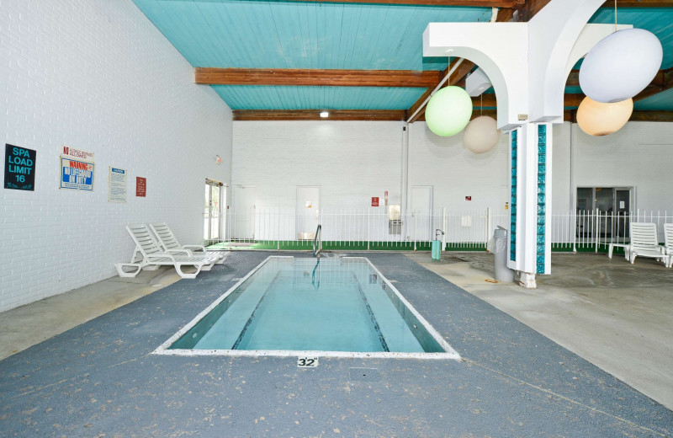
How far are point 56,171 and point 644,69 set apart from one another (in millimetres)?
6688

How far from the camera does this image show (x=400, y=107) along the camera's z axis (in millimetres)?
11352

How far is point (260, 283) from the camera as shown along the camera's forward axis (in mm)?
5465

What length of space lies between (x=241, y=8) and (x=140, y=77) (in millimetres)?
2312

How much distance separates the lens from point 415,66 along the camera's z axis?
8.40m

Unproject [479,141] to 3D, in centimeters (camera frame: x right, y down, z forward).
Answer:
(290, -157, 641)

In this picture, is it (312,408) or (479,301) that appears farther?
(479,301)

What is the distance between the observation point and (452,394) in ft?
6.77

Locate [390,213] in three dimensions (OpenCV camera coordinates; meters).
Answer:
(2.02, -0.20, 11.77)

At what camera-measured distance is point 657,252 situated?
729cm

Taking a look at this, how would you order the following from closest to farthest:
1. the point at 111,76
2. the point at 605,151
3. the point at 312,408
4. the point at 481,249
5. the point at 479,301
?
the point at 312,408 < the point at 479,301 < the point at 111,76 < the point at 481,249 < the point at 605,151

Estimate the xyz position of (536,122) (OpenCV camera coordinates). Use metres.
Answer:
(3.12, -1.50, 4.93)

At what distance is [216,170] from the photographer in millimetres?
10203

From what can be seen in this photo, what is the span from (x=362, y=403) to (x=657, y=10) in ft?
28.1

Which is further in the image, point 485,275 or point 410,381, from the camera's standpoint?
point 485,275

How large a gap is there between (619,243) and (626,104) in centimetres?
974

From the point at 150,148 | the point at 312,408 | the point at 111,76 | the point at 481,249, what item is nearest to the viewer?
the point at 312,408

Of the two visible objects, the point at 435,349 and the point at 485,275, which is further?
the point at 485,275

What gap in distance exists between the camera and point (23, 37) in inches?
144

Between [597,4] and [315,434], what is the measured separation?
221 inches

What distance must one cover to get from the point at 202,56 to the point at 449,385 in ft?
28.2

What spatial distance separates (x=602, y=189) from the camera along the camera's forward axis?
38.9ft

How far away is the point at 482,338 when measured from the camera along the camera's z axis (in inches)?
118
